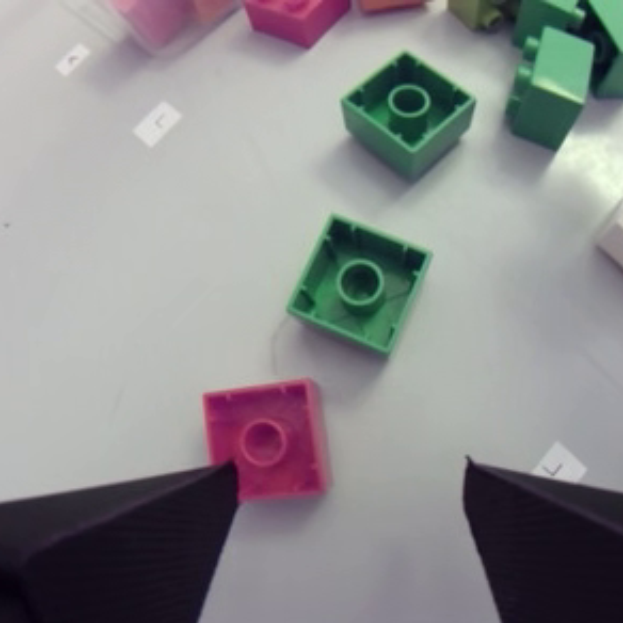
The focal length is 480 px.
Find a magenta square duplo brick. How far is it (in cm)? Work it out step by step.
Position in the image: (263, 419)
Endpoints: (258, 387), (274, 495)
Size in pixels = sqrt((274 - 258)**2 + (495 - 387)**2) = 109 px
True size ~ 3.1 cm
Depth = focal length * true size / size in pixels = 480 * 3.1 / 109 = 13.7 cm
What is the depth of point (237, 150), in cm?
16.7
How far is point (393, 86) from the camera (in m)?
0.152
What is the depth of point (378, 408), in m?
0.150
